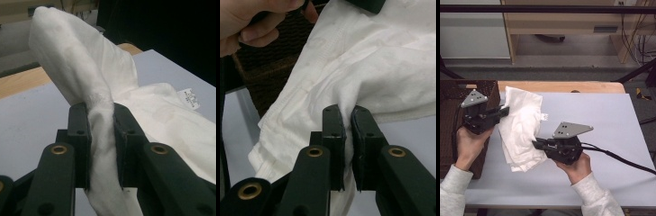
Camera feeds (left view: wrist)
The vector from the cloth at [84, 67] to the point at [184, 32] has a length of 120.4 centimetres.
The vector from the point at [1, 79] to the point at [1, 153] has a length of 23.0 centimetres.
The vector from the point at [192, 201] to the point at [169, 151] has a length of 2.2 centimetres.
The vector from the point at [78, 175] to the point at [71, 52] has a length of 5.8 centimetres.
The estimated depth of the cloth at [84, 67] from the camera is 9.6 centimetres.
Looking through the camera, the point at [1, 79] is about 45.2 centimetres away.
